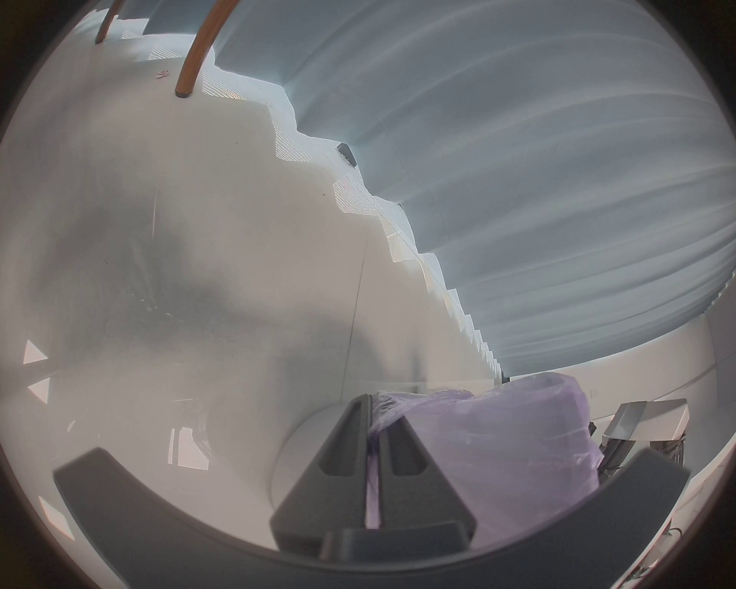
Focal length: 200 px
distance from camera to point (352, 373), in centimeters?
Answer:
Around 28 cm.
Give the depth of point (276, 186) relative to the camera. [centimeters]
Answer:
Around 24 cm.
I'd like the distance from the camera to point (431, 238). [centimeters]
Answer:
Around 47 cm.
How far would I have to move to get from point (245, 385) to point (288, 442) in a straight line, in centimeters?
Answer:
Around 8 cm.
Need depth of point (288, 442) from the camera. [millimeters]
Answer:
Around 174 mm.
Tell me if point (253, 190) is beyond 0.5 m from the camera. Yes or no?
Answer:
No.
